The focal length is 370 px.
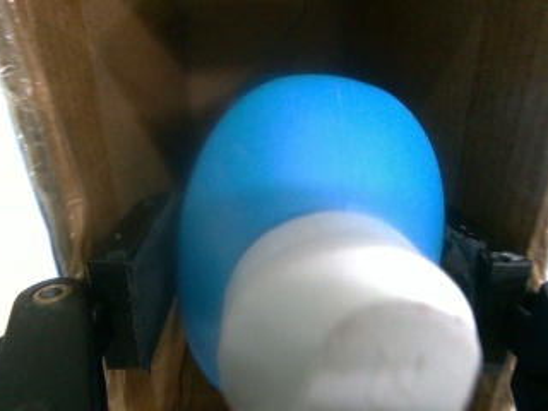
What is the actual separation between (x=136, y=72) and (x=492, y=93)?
8.8 cm

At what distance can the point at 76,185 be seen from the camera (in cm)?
6.3

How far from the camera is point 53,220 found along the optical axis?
0.059 m

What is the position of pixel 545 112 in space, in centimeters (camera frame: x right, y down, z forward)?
(5.3, -1.8, 7.5)

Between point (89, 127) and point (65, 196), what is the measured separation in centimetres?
2.6

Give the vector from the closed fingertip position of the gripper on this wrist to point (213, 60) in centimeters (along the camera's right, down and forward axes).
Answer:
(-3.8, -8.7, 9.1)

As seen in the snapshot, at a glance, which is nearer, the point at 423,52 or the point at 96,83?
the point at 96,83

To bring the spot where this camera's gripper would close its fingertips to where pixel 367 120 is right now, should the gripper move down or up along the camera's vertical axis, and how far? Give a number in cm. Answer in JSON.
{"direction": "up", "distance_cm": 2.3}

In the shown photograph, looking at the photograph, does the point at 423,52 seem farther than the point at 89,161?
Yes

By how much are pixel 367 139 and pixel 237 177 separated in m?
0.027

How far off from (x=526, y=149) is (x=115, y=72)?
10.0cm

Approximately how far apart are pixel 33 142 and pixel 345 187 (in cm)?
5.7

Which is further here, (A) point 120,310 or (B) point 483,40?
(B) point 483,40

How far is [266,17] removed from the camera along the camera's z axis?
0.198 metres

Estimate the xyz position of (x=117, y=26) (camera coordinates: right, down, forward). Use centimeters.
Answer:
(-4.3, -4.9, 9.9)

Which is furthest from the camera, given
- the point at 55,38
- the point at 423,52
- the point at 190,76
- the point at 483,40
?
the point at 190,76

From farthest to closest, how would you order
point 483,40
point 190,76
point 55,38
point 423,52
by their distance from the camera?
point 190,76 → point 423,52 → point 483,40 → point 55,38

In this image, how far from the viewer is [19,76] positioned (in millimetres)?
59

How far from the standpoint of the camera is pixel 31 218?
250 millimetres

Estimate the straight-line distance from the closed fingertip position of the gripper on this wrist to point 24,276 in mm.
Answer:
253

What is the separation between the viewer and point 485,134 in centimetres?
9.3

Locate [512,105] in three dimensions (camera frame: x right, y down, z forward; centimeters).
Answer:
(5.2, -2.2, 8.3)

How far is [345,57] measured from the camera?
0.681ft

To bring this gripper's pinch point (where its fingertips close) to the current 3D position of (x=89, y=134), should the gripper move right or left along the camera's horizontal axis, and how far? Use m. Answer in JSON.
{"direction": "left", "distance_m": 0.045}

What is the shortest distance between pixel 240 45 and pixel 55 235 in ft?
0.559

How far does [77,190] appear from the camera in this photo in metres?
0.062

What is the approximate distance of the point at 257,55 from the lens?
0.205 metres
